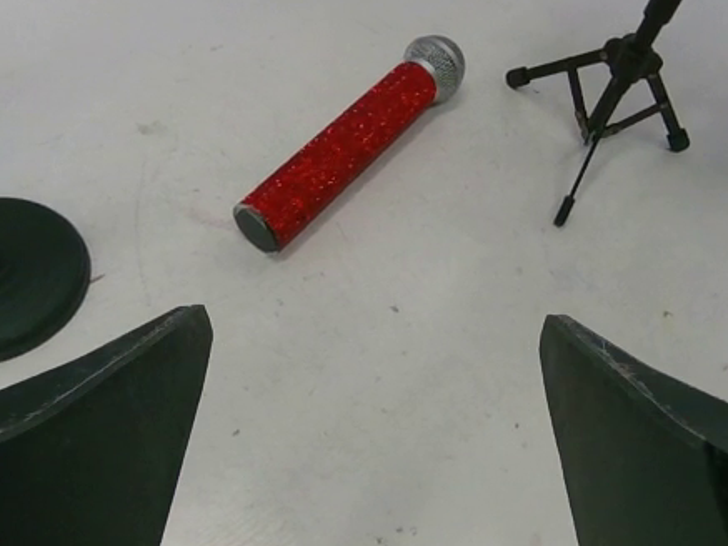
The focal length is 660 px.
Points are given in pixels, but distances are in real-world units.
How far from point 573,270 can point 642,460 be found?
0.38m

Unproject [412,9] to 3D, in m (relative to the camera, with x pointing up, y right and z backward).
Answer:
(0.243, 0.044, -0.591)

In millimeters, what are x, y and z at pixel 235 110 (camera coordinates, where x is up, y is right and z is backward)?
(123, -97, -496)

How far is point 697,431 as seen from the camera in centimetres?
8.0

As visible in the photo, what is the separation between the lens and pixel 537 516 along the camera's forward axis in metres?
0.36

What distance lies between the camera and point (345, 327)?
408 millimetres

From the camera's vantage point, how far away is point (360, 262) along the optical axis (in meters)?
0.44

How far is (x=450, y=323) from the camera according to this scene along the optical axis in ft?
1.37

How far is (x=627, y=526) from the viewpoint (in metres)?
0.10

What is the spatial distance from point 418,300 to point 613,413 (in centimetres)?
32.5

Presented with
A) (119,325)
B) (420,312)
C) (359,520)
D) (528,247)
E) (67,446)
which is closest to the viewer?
(67,446)

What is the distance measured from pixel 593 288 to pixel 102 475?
399 millimetres

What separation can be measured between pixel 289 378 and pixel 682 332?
0.27 meters

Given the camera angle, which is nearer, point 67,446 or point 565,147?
point 67,446

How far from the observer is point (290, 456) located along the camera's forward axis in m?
0.36

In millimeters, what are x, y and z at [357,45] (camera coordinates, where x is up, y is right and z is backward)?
(194, -6, -554)

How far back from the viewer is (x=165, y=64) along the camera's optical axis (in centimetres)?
51.3

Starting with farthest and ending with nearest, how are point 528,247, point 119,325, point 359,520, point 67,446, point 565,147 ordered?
point 565,147 → point 528,247 → point 119,325 → point 359,520 → point 67,446

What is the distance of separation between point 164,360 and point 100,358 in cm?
1.6

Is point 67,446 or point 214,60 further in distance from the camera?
point 214,60

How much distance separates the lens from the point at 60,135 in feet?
1.52

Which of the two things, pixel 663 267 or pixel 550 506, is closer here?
pixel 550 506

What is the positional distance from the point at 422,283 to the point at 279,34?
0.27 m
